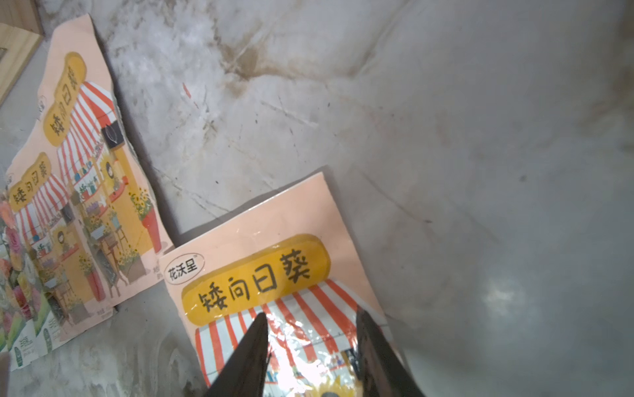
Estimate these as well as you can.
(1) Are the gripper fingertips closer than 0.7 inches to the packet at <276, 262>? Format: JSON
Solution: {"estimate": false}
